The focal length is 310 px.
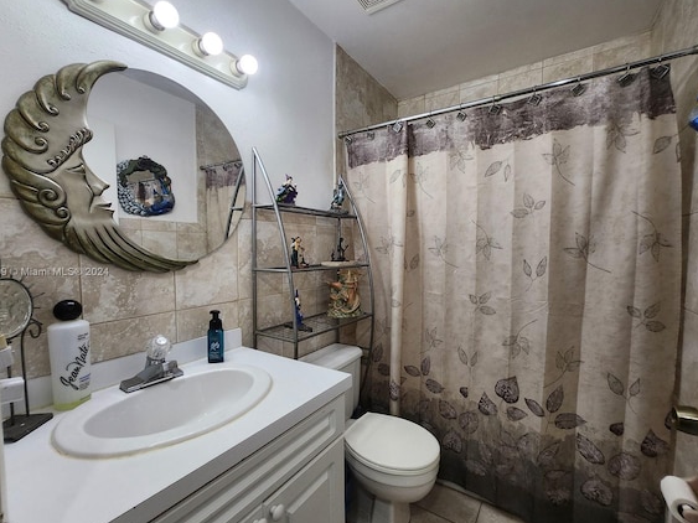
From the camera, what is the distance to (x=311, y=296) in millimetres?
1670

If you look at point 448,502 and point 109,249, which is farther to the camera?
point 448,502

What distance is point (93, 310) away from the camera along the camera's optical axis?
0.90 meters

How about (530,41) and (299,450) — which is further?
(530,41)

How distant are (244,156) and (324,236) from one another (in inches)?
23.4

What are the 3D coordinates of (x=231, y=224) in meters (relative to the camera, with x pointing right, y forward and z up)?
(-0.48, 1.28, 0.15)

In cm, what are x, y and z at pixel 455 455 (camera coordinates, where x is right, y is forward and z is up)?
(56, 159, -101)

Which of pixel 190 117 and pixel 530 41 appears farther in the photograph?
pixel 530 41

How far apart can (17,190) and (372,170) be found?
1.40 meters

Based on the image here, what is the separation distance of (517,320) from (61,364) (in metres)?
1.61

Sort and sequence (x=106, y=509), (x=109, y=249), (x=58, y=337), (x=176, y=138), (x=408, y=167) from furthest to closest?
1. (x=408, y=167)
2. (x=176, y=138)
3. (x=109, y=249)
4. (x=58, y=337)
5. (x=106, y=509)

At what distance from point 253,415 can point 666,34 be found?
7.50 feet

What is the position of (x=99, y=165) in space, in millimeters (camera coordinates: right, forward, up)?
(-726, 913, 278)

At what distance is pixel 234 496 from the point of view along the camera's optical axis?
661mm

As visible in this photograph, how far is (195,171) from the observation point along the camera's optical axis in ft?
3.79

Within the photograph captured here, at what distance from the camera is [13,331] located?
2.40ft

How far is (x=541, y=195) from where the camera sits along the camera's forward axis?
52.5 inches

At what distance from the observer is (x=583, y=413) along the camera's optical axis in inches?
50.6

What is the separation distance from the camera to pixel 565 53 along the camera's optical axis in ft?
6.24

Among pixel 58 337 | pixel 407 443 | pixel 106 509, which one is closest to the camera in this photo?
pixel 106 509

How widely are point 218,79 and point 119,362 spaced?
42.6 inches

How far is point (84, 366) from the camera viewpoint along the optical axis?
2.68 ft

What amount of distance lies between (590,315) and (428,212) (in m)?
0.82
